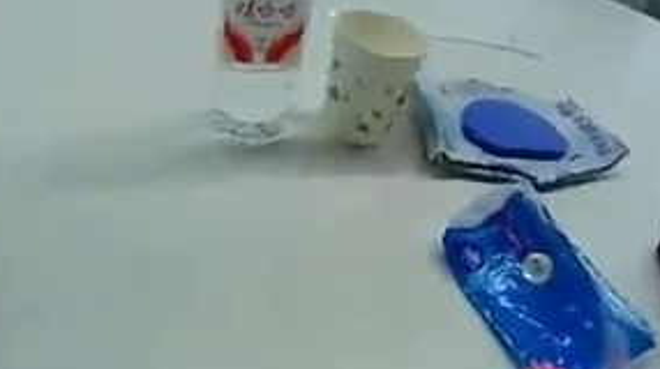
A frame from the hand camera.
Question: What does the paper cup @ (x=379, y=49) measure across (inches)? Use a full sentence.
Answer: The paper cup @ (x=379, y=49) is approximately 2.1 inches in width.

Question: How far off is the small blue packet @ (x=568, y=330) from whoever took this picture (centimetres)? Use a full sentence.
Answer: The z-distance from the camera to the small blue packet @ (x=568, y=330) is 25.6 centimetres.

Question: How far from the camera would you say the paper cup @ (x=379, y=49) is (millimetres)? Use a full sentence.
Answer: The z-distance from the camera to the paper cup @ (x=379, y=49) is 302 millimetres.

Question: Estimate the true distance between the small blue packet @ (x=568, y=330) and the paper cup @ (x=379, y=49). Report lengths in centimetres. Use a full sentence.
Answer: The distance of the small blue packet @ (x=568, y=330) from the paper cup @ (x=379, y=49) is about 21.1 centimetres.

